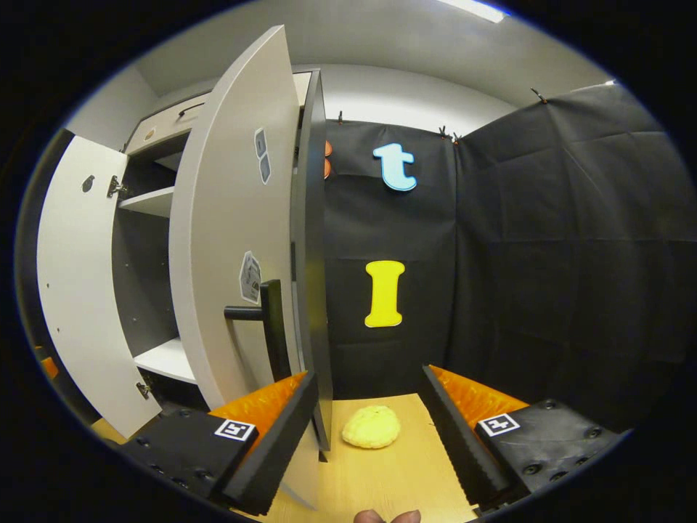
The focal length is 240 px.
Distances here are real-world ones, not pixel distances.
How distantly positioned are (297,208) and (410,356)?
3.108 ft

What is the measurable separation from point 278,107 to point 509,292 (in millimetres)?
898

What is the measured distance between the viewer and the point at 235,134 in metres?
0.130

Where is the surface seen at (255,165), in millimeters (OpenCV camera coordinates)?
(-84, -97, 180)

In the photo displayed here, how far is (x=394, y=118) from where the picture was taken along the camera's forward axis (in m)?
1.015

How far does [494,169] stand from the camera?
2.432 ft

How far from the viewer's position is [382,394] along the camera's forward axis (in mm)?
961

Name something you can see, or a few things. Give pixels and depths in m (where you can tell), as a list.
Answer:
- light wood-grain counter [396, 472]
- pale grey painted wall [396, 95]: 1.046 m

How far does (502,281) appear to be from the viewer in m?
0.735

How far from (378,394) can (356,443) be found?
545mm

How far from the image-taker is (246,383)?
13.7cm

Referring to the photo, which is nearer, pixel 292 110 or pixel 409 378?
pixel 292 110

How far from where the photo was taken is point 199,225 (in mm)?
103

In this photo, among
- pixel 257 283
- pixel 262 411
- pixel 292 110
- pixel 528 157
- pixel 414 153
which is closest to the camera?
pixel 262 411

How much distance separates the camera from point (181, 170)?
3.64 inches

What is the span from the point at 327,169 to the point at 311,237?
0.665m

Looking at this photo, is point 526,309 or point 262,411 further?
point 526,309

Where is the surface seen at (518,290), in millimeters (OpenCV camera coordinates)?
(600, 113, 661)
